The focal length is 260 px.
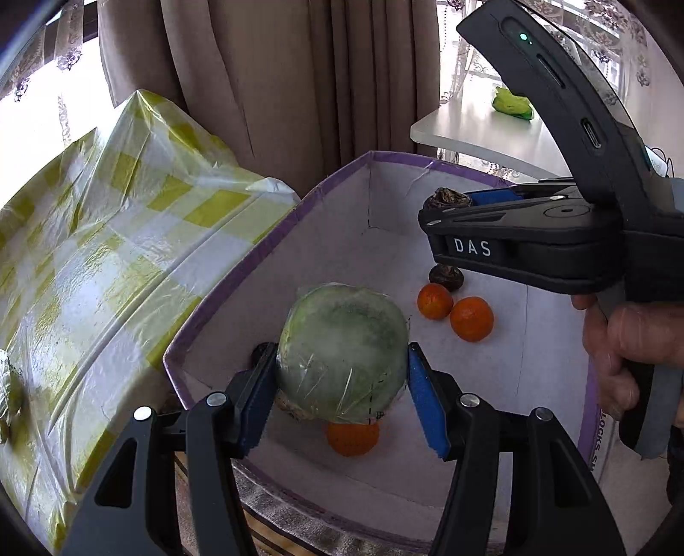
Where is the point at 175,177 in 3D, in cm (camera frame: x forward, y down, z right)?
(27.8, -14.2, -22.5)

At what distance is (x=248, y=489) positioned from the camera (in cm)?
10.1

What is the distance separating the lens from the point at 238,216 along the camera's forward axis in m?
0.22

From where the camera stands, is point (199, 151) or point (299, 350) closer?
point (299, 350)

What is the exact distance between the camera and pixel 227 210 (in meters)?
0.23

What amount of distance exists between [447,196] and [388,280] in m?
0.15

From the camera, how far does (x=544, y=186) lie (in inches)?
4.57

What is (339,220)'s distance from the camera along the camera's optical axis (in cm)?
28.3

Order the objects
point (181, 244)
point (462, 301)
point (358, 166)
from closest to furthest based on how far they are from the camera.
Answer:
point (181, 244), point (462, 301), point (358, 166)

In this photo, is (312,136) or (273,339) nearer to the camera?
(273,339)

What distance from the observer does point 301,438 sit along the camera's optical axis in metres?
0.19

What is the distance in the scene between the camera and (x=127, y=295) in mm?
161

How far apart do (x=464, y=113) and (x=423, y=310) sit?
1.663ft

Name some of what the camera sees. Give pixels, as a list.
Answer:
- yellow-checked plastic cover (107, 257)

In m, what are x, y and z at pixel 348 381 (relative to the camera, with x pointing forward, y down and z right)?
(0.101, 0.039, 0.002)

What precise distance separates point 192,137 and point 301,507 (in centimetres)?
36.1

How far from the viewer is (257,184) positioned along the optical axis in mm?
255

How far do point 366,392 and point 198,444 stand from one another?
68 millimetres
